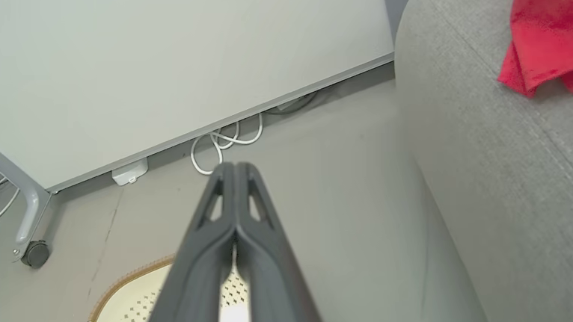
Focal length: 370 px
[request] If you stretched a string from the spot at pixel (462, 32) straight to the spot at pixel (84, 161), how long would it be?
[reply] approx 83.0 cm
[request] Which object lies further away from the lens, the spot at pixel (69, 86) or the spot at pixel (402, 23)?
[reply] The spot at pixel (69, 86).
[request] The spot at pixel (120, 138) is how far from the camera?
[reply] Approximately 80.9 cm.
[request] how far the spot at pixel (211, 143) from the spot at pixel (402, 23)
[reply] It's about 57.5 cm.
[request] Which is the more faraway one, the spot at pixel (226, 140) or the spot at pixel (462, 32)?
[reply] Looks like the spot at pixel (226, 140).
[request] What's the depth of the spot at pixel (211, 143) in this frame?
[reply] Estimated at 90.9 cm.
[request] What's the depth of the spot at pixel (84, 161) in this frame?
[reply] 84.0 cm.
